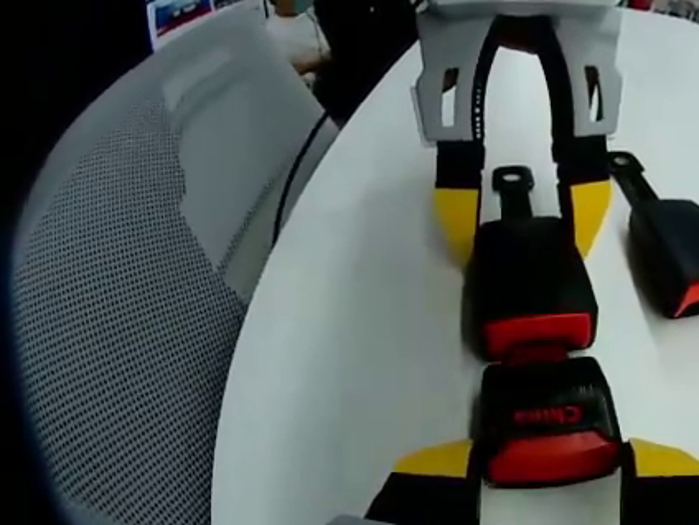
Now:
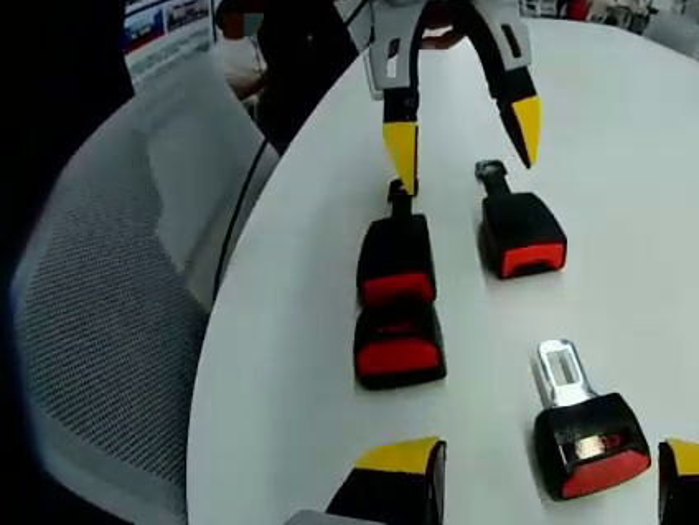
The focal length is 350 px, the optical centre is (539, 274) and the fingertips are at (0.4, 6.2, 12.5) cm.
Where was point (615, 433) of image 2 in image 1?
out of view
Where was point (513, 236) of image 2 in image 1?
[693, 265]
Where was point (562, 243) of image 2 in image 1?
out of view
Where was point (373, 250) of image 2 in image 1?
[493, 271]
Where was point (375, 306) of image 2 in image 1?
[509, 359]
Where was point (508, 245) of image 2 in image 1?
[689, 277]
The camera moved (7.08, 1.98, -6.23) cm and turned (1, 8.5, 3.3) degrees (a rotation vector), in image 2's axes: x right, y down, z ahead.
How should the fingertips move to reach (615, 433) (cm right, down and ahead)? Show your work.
Same point in image 1: out of view, so can't triangulate
Depth ≈ 15.6 cm
Right of the camera ≈ 3.7 cm
Down from the camera ≈ 7.8 cm
Offset = (right, down, depth) − fingertips = (3.7, 7.8, 15.6) − (0.4, 6.2, 12.5) = (3.3, 1.6, 3.1) cm
Would the fingertips close on that exact spot? no
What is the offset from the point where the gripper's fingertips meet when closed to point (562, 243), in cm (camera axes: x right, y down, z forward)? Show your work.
Same point in image 1: out of view, so can't triangulate
Depth ≈ 24.3 cm
Right of the camera = (x − centre x) × depth ÷ focal length = (562 − 539) × 24.3 ÷ 350 = 1.6 cm
Down from the camera = (y − centre y) × depth ÷ focal length = (243 − 274) × 24.3 ÷ 350 = -2.2 cm
Offset = (right, down, depth) − fingertips = (1.6, -2.2, 24.3) − (0.4, 6.2, 12.5) = (1.2, -8.4, 11.8) cm
Would the fingertips close on that exact spot? no
